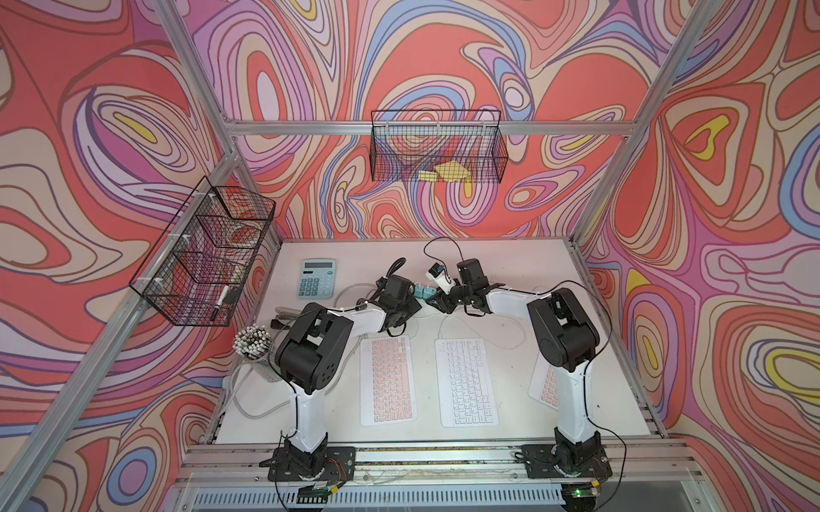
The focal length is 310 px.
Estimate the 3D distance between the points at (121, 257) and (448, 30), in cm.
87.3
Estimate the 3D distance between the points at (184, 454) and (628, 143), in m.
1.469
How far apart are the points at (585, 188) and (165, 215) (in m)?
1.239
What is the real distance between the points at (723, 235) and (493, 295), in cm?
50.2
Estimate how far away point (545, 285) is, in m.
1.095
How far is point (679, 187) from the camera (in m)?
0.785
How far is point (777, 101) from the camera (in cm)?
57.4
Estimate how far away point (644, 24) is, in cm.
74.9
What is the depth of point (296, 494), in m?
0.716
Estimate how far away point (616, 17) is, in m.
0.737
